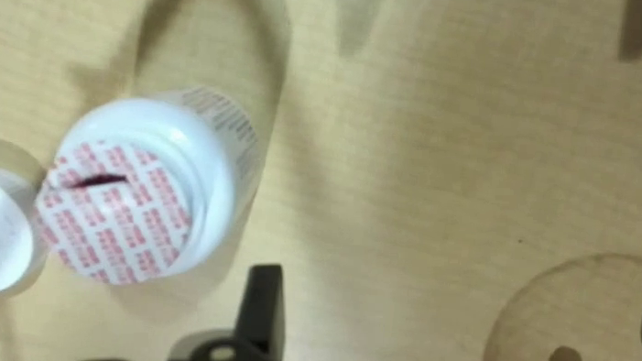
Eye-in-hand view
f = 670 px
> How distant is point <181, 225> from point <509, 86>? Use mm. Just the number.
132
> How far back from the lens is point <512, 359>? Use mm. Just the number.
259
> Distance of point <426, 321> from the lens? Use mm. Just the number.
258
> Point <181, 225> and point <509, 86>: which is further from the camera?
point <509, 86>
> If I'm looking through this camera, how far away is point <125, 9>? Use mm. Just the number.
240
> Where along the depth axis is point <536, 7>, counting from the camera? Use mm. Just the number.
234
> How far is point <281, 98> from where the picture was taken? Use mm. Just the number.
244
